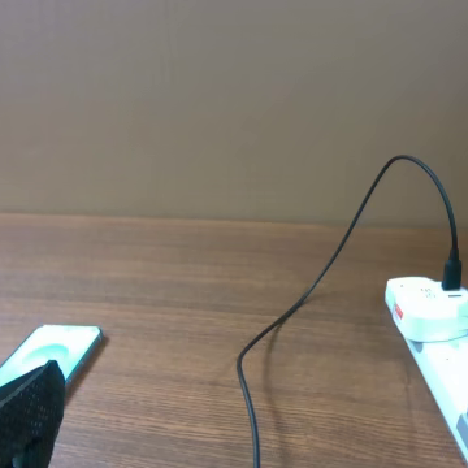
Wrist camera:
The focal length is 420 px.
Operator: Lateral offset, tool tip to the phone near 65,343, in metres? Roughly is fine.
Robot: Left: 0.19 metres.
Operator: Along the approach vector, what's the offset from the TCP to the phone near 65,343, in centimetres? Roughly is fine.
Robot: 23 centimetres.
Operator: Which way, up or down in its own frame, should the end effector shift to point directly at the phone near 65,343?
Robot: Down.
